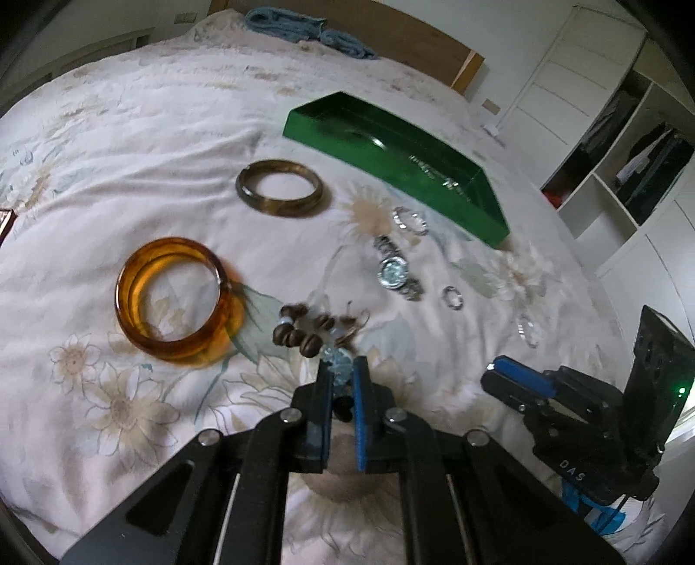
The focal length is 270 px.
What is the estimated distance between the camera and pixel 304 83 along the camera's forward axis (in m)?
0.45

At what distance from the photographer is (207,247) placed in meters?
0.16

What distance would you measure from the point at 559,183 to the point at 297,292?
2.05 metres

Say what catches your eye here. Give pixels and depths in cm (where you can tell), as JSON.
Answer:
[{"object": "green tray", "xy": [330, 131], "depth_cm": 25.1}, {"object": "dark brown bangle", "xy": [280, 187]}, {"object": "amber bangle", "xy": [174, 300]}]

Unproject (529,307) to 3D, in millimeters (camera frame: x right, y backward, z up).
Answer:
(221, -263, -18)

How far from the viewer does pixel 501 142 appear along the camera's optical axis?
1.67m

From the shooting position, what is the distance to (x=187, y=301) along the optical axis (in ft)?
0.45

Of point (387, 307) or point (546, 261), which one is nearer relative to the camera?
point (387, 307)

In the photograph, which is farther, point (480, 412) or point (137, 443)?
point (480, 412)

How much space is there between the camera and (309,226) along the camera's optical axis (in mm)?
199

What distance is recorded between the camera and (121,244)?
0.13 meters

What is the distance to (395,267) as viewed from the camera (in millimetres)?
202

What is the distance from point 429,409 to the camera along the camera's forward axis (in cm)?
15.0

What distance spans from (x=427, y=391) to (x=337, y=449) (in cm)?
7.1

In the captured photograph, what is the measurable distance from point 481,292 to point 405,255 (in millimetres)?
88

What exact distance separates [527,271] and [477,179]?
8.25 inches

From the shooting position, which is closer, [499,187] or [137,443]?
[137,443]

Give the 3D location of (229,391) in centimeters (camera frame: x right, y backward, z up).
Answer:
(-5.9, -12.2, -5.1)
